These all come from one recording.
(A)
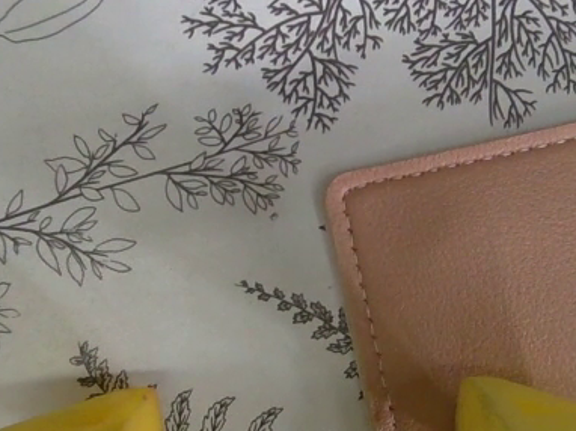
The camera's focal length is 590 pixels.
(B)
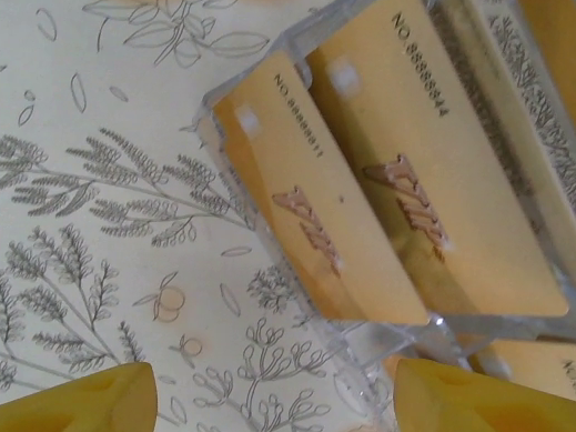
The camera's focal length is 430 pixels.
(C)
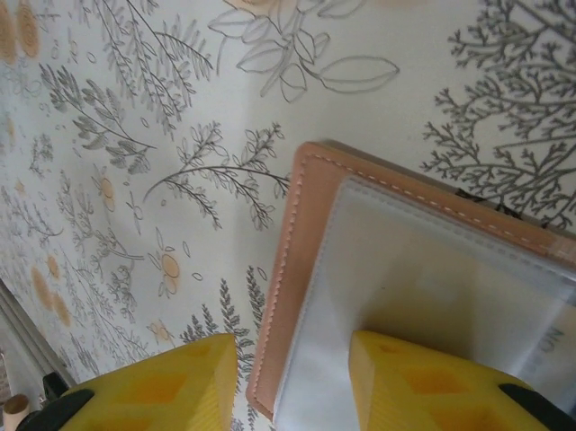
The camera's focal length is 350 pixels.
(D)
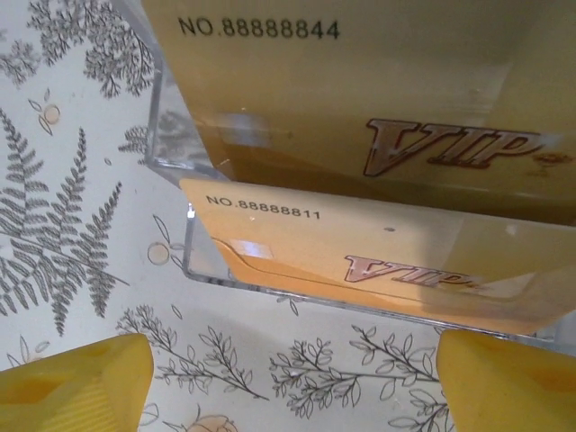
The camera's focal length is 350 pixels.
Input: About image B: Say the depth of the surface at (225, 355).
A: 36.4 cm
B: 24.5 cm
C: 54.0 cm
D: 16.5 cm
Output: D: 16.5 cm
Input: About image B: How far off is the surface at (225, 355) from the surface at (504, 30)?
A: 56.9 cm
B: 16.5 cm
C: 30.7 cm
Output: B: 16.5 cm
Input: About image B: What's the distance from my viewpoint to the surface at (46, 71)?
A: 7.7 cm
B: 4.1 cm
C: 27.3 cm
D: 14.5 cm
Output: D: 14.5 cm
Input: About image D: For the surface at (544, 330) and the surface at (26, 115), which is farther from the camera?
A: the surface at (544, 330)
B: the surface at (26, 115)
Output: B: the surface at (26, 115)
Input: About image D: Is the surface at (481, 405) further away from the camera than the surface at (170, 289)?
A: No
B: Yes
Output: A: No
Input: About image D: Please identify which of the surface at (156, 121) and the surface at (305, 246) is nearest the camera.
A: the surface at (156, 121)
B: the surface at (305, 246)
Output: B: the surface at (305, 246)
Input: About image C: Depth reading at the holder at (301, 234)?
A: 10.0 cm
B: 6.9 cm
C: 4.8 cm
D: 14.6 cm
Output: A: 10.0 cm
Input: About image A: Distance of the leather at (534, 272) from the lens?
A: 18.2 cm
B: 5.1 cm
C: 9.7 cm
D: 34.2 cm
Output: C: 9.7 cm
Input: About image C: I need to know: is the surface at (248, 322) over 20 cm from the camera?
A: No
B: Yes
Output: A: No
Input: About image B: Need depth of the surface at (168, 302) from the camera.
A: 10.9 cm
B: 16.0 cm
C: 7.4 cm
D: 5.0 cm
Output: B: 16.0 cm
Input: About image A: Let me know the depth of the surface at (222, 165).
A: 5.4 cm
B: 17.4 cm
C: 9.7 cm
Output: C: 9.7 cm
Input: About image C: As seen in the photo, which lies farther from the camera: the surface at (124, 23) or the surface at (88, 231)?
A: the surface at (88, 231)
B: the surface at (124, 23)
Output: A: the surface at (88, 231)
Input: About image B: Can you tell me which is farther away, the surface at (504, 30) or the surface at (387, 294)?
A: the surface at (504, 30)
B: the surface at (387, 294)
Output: A: the surface at (504, 30)
